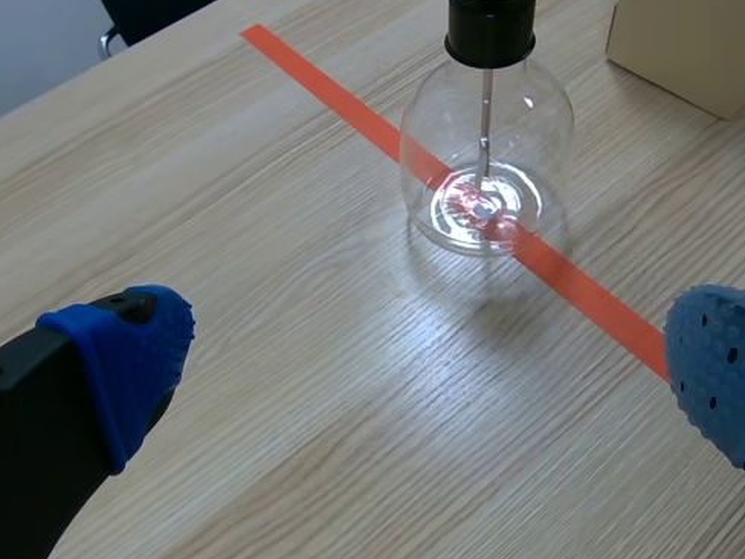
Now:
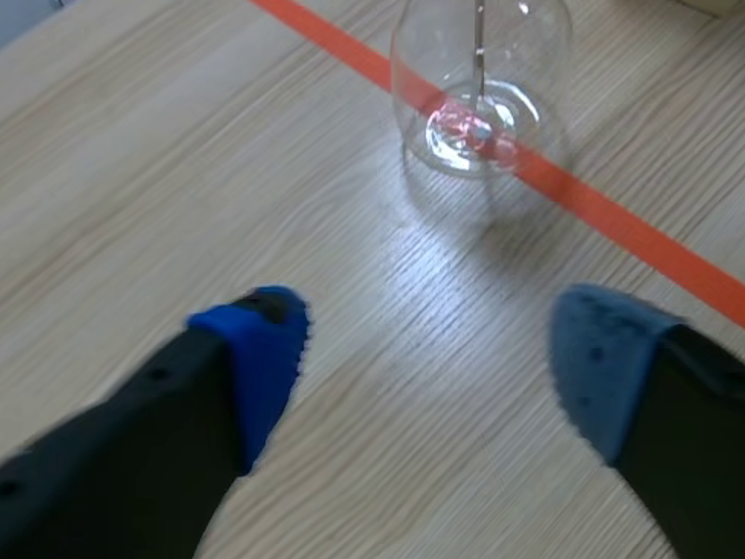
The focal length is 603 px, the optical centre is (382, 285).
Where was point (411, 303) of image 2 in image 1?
[400, 373]
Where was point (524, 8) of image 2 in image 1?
[529, 102]
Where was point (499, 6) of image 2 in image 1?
[505, 99]
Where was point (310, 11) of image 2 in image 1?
[334, 82]
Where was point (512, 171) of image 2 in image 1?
[511, 252]
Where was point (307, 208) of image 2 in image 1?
[310, 270]
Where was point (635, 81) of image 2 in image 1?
[638, 174]
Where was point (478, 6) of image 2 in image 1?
[484, 98]
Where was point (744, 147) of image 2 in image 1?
[740, 248]
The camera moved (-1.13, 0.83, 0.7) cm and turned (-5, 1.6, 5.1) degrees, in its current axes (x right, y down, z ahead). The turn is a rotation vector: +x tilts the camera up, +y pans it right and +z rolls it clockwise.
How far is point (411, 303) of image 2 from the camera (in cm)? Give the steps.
In image 1: (400, 373)
Lens distortion: small
Without the rotation = (400, 373) rotated by (5, -1.6, -5.1) degrees = (388, 319)
Disparity in x = 388 - 411 = -23 px
Pixels from centre = 388 - 382 = 6 px
Depth = (focal length * move right - pixels from centre * move ahead) / disparity = (603 * (-1.13) - 6 * 0.7) / (-23) = (-681.39 - 4.2) / (-23) = -685.59 / (-23) = 29.8 cm
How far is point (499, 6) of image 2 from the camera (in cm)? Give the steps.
In image 1: (505, 99)
Lens distortion: small
Without the rotation = (505, 99) rotated by (5, -1.6, -5.1) degrees = (471, 31)
Disparity in x = 471 - 499 = -28 px
Pixels from centre = 471 - 382 = 89 px
Depth = (focal length * move right - pixels from centre * move ahead) / disparity = (603 * (-1.13) - 89 * 0.7) / (-28) = (-681.39 - 62.3) / (-28) = -743.69 / (-28) = 26.6 cm
